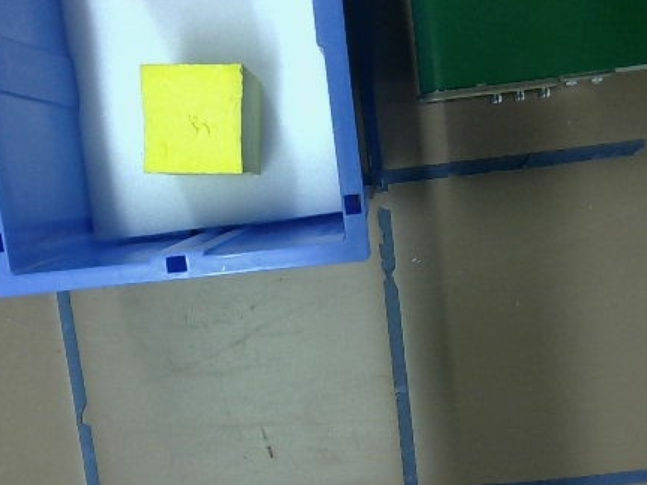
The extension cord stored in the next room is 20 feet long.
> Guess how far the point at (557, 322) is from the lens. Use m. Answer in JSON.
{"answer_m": 0.491}
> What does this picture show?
It shows a yellow block inside a blue plastic bin, on a brownish surface marked with blue tape, with part of a green object nearby.
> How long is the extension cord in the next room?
20 feet
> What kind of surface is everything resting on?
A flat, brownish surface marked with strips of blue tape.
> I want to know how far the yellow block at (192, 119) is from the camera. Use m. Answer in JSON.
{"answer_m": 0.412}
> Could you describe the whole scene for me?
A blue plastic bin with a pale lining sits at the upper left, holding a bright yellow block. Part of a green object with small metal bits along its edge shows at the upper right. Strips of blue tape mark out sections on the brownish surface below.
